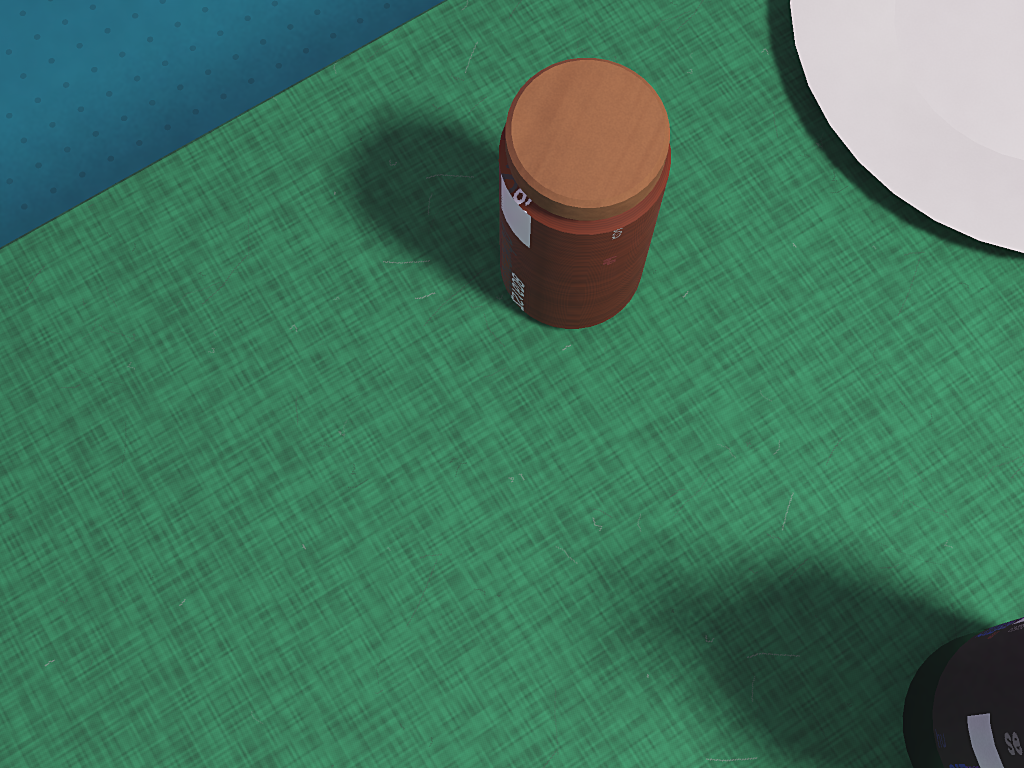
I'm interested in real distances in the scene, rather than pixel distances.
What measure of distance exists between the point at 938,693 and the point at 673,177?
243 millimetres

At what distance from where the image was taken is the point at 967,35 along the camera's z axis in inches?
24.57

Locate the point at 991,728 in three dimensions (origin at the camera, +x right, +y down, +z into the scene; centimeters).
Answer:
(15.4, 11.1, 44.6)

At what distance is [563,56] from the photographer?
62.5 centimetres

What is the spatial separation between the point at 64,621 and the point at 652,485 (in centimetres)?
24.4

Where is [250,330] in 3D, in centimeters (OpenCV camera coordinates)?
(-11.1, -2.3, 58.9)

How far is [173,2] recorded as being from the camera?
63.72 inches

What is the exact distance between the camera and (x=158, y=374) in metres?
0.58

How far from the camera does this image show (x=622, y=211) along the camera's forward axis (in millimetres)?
475

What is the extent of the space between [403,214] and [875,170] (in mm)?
203

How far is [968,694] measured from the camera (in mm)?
472

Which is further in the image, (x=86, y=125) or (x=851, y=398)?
(x=86, y=125)

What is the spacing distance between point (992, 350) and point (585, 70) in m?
0.23

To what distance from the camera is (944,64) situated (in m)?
0.62

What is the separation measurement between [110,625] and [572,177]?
0.26m

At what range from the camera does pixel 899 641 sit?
1.821 feet

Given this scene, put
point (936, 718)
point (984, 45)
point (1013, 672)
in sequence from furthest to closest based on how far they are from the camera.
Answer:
point (984, 45) > point (936, 718) > point (1013, 672)

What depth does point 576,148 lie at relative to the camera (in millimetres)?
469

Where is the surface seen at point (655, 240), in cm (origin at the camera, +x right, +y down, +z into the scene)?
(6.2, -6.2, 60.1)

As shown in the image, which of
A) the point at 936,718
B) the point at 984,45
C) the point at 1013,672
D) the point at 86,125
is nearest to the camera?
the point at 1013,672

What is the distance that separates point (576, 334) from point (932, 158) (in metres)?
0.17

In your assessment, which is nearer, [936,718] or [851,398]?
[936,718]
